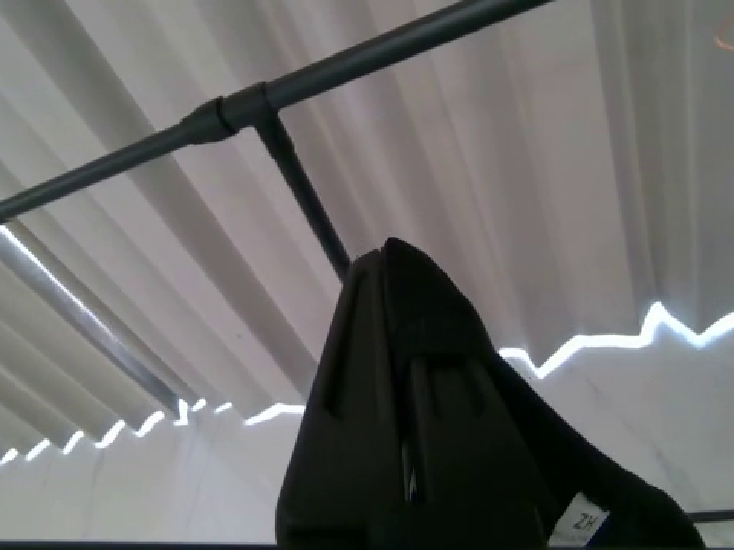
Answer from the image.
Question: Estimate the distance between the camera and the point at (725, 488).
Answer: About 3.5 ft.

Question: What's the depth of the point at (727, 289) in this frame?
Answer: About 4.0 ft.

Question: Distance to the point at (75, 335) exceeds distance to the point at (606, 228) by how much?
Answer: About 1.3 ft.

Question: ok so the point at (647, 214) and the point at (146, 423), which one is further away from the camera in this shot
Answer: The point at (146, 423).

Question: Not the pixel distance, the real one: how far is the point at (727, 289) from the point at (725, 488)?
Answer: About 1.5 ft.

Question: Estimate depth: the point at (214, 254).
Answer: About 4.1 ft.

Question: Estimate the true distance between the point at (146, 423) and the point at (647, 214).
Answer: About 5.7 ft.

